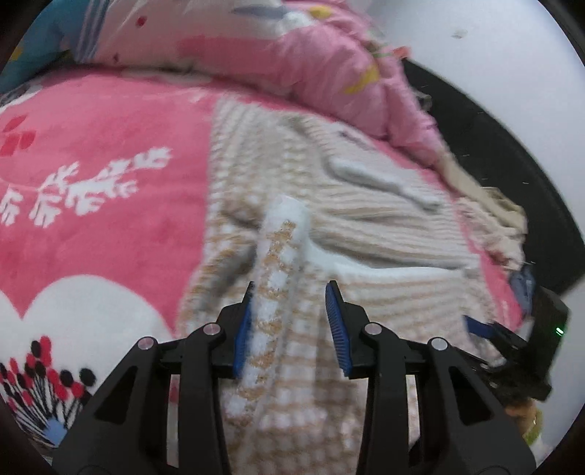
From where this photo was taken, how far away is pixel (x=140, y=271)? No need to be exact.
~4 inches
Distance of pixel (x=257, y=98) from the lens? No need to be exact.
~14 inches
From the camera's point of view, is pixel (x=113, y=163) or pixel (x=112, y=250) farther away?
Pixel (x=113, y=163)
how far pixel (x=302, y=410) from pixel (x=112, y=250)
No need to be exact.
~6 inches
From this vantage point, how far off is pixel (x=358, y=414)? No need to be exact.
~4 inches
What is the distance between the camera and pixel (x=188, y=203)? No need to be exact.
~6 inches
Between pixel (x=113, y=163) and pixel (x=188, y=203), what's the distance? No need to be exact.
~3 inches
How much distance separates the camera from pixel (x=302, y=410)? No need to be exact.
~4 inches
